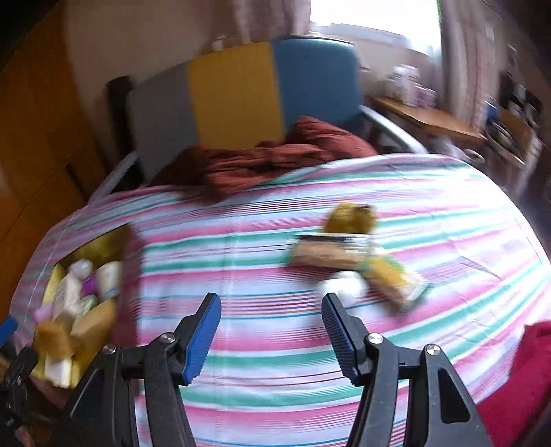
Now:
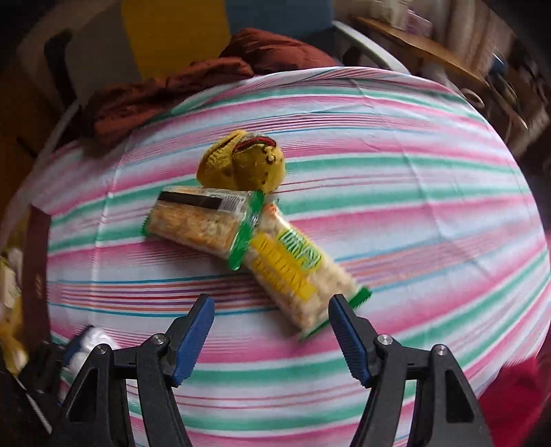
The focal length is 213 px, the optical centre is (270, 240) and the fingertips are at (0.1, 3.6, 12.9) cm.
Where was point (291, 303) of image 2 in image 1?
[396, 294]
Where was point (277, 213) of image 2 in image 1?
[379, 247]
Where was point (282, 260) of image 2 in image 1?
[388, 270]
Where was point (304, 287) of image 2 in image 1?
[401, 283]
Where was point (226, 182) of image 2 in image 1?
[349, 229]
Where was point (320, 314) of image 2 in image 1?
[412, 296]
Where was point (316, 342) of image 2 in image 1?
[410, 318]
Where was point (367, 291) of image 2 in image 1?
[430, 284]
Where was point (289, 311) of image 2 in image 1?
[395, 300]
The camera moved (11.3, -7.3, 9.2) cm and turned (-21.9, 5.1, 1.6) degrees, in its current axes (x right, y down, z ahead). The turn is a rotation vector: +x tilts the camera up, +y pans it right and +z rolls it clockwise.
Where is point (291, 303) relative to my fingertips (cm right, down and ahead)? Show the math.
Same point in image 1: (396, 294)
Lens distortion: too large to triangulate
Estimated depth ≈ 13.9 cm
Right of the camera ≈ 1.4 cm
Down from the camera ≈ 4.3 cm
From the fingertips = (right, down, depth) − fingertips = (1.4, 4.3, 13.9) − (0.1, 3.6, 12.9) = (1.3, 0.7, 1.0) cm
Between the fingers? maybe
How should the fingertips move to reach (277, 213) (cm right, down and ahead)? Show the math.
Same point in image 1: (379, 247)
Lens distortion: too large to triangulate
Estimated depth ≈ 15.9 cm
Right of the camera = (x − centre x) × depth / focal length = (277 − 270) × 15.9 / 213 = 0.5 cm
Down from the camera = (y − centre y) × depth / focal length = (213 − 240) × 15.9 / 213 = -2.0 cm
From the fingertips = (right, down, depth) − fingertips = (0.5, -2.0, 15.9) − (0.1, 3.6, 12.9) = (0.4, -5.6, 3.0) cm
Between the fingers? no
